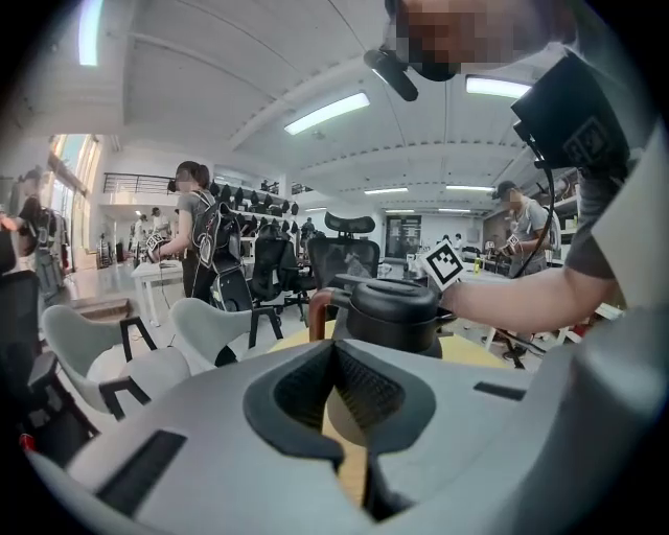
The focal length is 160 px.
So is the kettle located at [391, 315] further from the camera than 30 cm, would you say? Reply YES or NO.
NO.

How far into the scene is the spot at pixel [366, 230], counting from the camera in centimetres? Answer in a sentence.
The range from the camera to the spot at pixel [366, 230] is 103.1 cm.

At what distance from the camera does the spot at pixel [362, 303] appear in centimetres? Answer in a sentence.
The camera's distance to the spot at pixel [362, 303] comes out to 14.5 cm.

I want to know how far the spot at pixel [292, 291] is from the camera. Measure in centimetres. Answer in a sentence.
Measured from the camera, the spot at pixel [292, 291] is 202.6 cm away.

